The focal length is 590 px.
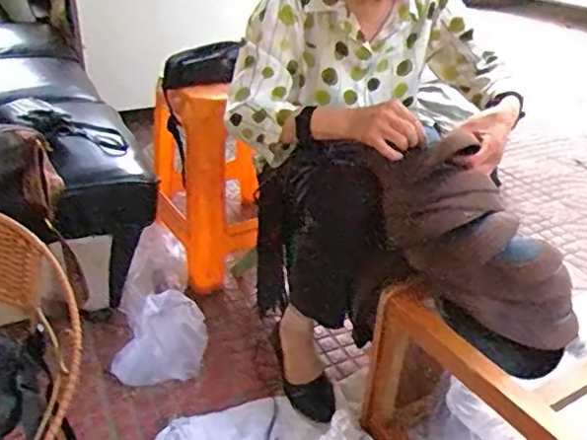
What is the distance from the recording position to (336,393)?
1.162m

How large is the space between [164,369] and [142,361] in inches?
1.82

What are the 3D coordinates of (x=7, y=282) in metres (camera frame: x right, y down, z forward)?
(-0.400, 0.088, 0.815)

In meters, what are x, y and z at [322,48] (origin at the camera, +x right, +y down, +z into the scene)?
(0.051, -0.304, 1.049)

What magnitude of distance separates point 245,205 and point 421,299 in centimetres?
99.8

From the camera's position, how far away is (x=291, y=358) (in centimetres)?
121.2

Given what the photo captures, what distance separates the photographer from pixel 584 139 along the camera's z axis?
226.9 centimetres

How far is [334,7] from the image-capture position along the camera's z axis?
1.007m

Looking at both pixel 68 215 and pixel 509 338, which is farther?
pixel 68 215

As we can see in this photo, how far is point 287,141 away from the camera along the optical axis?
3.274ft

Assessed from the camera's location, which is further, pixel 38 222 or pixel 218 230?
pixel 218 230

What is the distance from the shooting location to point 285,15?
99.0 centimetres

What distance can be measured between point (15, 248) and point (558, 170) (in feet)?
5.917

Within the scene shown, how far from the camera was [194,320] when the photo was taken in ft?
4.014

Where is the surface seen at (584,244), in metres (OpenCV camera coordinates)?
(0.805, 0.067, 1.652)

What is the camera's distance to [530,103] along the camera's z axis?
244.2 cm

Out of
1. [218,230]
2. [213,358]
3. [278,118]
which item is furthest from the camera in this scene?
[218,230]

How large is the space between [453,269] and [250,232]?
64.3 cm

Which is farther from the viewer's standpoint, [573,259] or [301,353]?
[573,259]

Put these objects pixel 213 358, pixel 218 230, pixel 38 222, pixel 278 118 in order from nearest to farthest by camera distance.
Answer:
pixel 278 118 < pixel 38 222 < pixel 213 358 < pixel 218 230

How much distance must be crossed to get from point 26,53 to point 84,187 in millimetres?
854

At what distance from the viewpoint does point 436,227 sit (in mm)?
819

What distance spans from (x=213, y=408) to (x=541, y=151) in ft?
5.334
